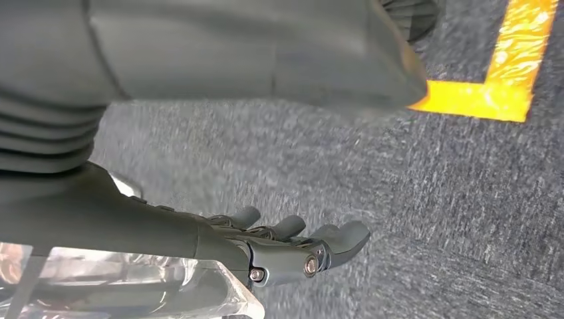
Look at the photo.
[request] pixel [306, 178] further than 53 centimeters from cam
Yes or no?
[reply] Yes
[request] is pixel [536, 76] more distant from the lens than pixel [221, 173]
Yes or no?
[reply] No
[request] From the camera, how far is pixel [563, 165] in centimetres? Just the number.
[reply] 48.2
